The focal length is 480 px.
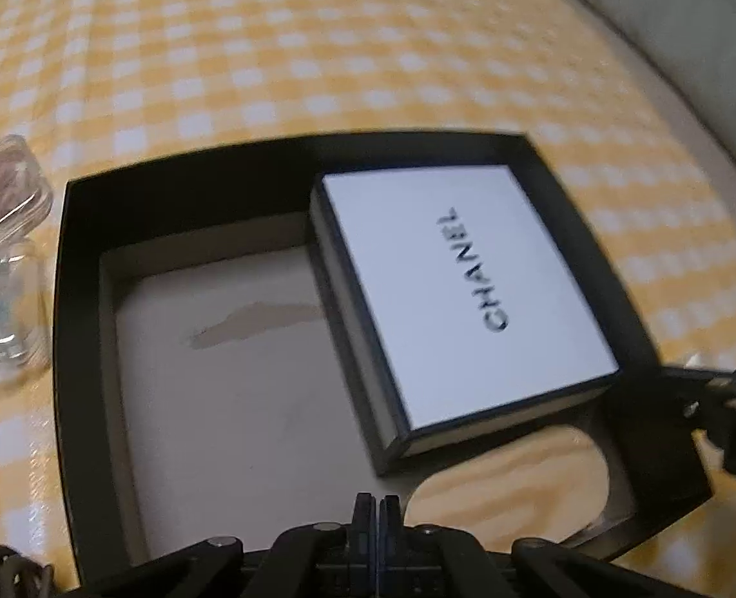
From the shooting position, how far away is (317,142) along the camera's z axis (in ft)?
0.607

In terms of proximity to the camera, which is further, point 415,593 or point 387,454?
point 387,454

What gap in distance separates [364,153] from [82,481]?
0.521 feet

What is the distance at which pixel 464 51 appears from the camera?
0.352 meters

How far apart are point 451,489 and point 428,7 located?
1.322 ft

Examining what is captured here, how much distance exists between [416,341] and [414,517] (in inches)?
2.45

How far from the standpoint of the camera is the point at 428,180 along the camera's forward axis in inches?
7.91

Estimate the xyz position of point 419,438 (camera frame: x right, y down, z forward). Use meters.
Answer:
(0.016, 0.042, 0.142)

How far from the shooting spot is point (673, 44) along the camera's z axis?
0.428m

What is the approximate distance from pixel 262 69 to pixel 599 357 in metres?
0.271

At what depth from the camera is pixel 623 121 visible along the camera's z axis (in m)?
0.366

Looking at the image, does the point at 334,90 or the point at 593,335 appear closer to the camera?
the point at 593,335

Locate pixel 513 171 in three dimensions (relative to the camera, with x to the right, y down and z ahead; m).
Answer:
(0.067, -0.062, 0.216)

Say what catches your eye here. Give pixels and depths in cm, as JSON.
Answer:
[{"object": "open black box", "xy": [79, 310], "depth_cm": 14.7}, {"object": "white Chanel box", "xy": [464, 298], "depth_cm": 17.1}]

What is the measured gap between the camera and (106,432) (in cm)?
14.6

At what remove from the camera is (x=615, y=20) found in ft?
1.581

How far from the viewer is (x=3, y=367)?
0.172 metres

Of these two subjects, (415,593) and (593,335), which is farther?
(593,335)
